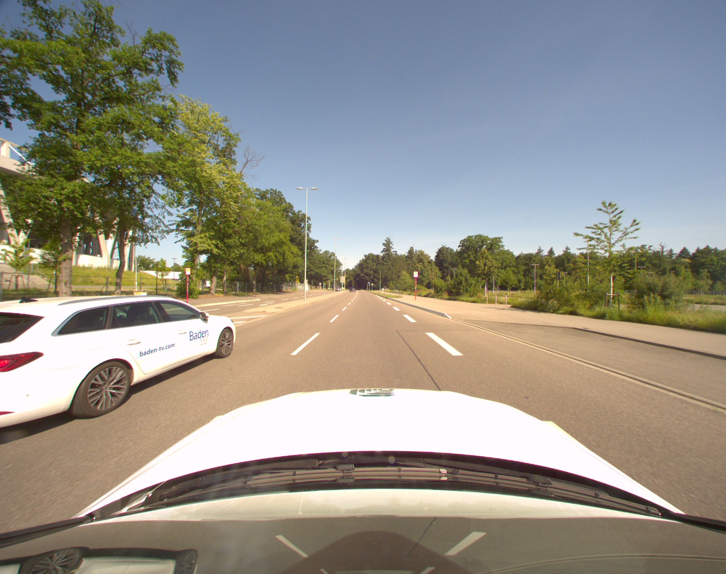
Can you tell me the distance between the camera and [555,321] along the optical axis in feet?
39.1

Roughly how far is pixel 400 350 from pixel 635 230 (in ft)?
50.8

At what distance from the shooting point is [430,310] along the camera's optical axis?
54.8 ft

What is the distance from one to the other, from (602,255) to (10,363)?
779 inches

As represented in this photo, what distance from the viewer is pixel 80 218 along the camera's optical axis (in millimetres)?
17158

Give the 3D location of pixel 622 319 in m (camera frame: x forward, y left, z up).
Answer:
(12.80, -11.97, -1.60)

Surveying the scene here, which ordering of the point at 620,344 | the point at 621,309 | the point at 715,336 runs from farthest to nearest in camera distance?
the point at 621,309 > the point at 715,336 > the point at 620,344

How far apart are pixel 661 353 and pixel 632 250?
11163mm

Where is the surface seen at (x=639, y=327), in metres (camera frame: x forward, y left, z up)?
(10.29, -10.29, -1.58)

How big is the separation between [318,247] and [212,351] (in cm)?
5735

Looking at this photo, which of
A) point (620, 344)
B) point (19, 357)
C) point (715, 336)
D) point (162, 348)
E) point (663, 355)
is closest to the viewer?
point (19, 357)

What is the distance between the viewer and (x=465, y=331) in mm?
9448

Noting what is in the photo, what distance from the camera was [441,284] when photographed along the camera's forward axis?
4032 centimetres

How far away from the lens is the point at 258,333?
915 centimetres

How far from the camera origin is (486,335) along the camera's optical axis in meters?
8.58

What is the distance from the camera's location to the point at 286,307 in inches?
779

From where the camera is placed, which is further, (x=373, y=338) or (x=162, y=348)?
(x=373, y=338)

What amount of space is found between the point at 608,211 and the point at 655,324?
6.90 metres

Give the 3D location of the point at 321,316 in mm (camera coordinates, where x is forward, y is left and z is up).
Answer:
(14732, 2519, -1665)

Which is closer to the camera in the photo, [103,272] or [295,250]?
[295,250]

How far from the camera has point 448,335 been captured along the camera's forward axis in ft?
28.1

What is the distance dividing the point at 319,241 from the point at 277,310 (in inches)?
1742
